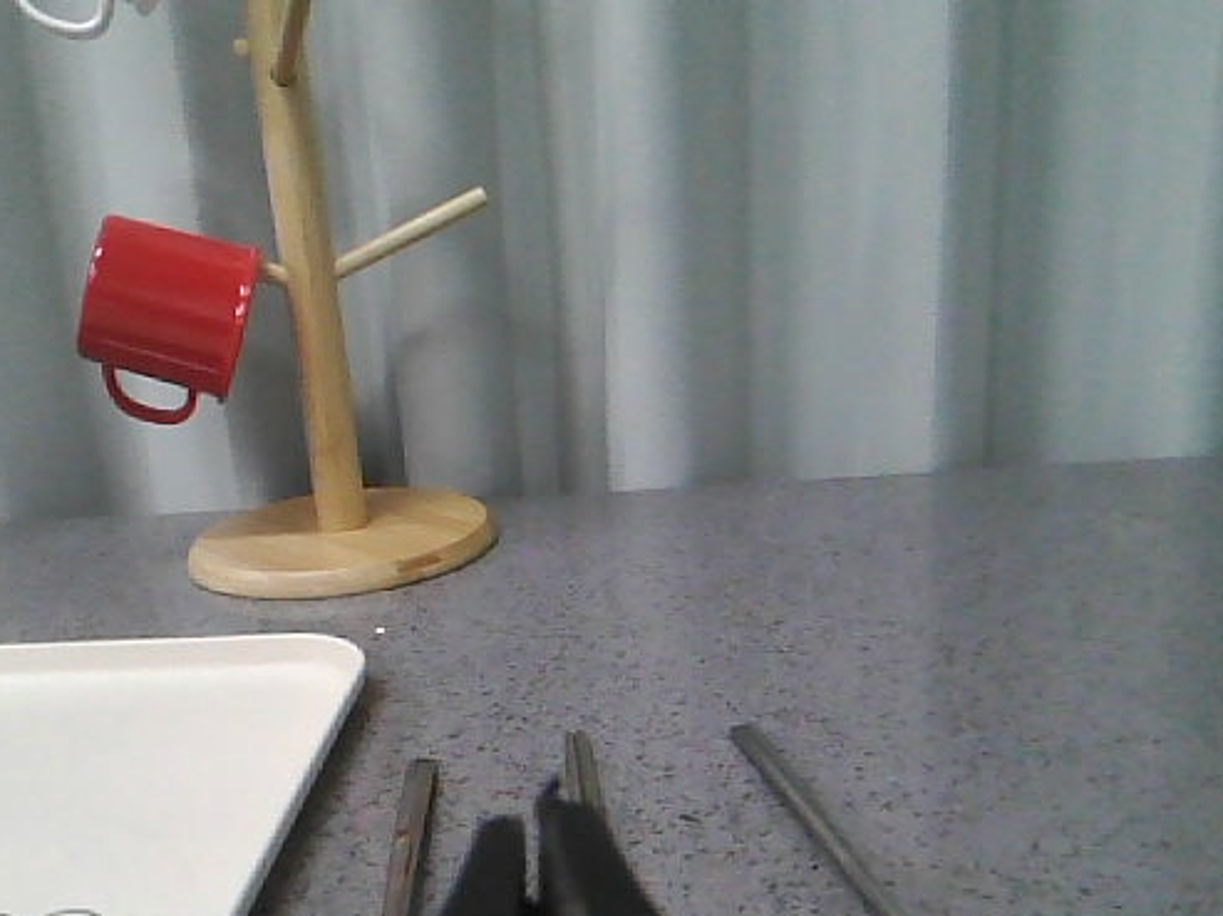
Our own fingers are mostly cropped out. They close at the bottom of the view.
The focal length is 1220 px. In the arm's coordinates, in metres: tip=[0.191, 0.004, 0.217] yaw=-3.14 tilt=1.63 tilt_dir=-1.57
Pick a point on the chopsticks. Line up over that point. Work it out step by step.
Chopsticks: at (405, 852)
Where the gripper would land: below the image
Gap right in the image ≈ -0.046 m
Gap up in the image ≈ 0.194 m
Image right, in the arm's axes = (cos(yaw), sin(yaw)) = (cos(-3.14), sin(-3.14)) = (-1.000, -0.002)
Image up, in the arm's axes = (-sin(yaw), cos(yaw)) = (0.002, -1.000)
Move = gap right × image right + gap up × image up = -0.046 × (-1.000, -0.002) + 0.194 × (0.002, -1.000) = (0.046, -0.194) m
New position = tip + move = (0.191, 0.004) + (0.046, -0.194) = (0.237, -0.190) m
Length of the move = √(0.046² + (-0.194)²) = 0.199 m
Lined up before the move (within 0.02 m)? 0.199 ≥ 0.02, so no
